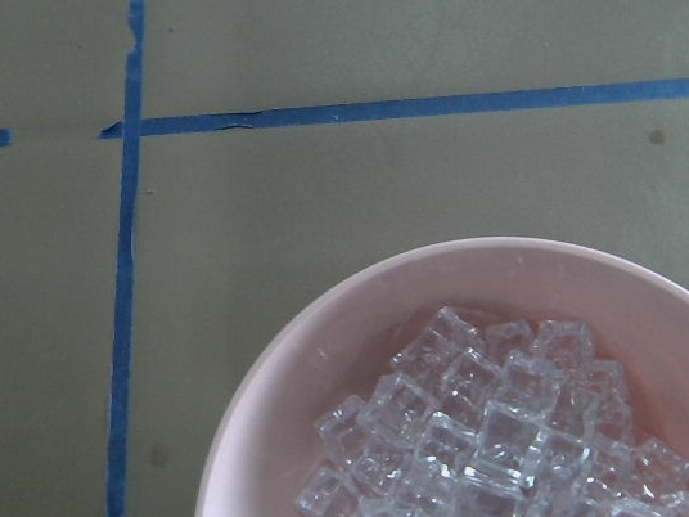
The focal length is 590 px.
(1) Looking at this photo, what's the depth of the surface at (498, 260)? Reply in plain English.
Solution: It's 209mm away.
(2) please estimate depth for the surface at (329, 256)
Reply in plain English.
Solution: The depth is 308mm.
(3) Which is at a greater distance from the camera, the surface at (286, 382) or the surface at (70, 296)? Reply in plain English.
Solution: The surface at (70, 296) sits farther back.
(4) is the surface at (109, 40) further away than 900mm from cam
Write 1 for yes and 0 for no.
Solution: 0
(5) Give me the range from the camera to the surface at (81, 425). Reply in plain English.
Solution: Around 304mm.
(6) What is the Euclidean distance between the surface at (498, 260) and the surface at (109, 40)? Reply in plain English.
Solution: Best guess: 265mm.
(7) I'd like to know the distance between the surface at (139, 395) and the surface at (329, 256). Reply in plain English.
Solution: Roughly 121mm.
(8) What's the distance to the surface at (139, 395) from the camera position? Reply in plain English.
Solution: It's 304mm away.
